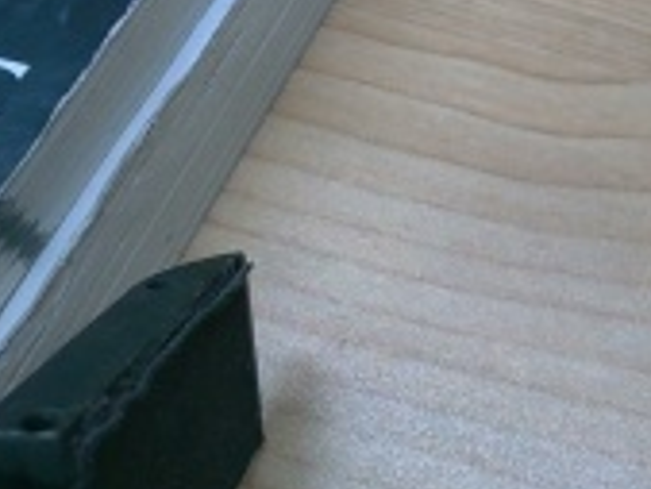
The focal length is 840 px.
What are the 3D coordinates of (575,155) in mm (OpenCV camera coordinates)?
(35, -13, 115)

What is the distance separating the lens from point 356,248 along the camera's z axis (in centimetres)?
11.5

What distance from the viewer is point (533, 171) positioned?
0.12 meters

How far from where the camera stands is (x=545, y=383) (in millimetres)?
100

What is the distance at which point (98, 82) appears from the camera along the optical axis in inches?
3.96

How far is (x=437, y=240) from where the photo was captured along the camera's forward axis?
0.11 m

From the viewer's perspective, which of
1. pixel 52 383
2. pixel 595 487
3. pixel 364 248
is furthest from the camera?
pixel 364 248

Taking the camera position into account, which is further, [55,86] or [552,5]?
[552,5]

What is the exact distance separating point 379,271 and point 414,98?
0.095ft

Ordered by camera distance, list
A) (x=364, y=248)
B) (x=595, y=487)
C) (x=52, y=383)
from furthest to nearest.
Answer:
(x=364, y=248) → (x=595, y=487) → (x=52, y=383)

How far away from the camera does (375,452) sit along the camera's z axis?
3.98 inches

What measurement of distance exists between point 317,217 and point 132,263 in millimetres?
24

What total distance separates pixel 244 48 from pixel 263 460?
0.05 meters

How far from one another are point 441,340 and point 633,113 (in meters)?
0.04

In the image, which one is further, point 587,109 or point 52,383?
point 587,109

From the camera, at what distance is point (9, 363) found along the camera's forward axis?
0.10m

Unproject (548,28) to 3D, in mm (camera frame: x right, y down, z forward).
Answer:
(35, -34, 127)

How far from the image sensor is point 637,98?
4.63 inches

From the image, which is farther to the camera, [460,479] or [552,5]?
[552,5]

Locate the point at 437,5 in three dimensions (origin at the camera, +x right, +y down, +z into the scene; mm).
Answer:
(18, -38, 133)

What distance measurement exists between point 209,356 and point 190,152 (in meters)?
0.04

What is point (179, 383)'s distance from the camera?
76 millimetres
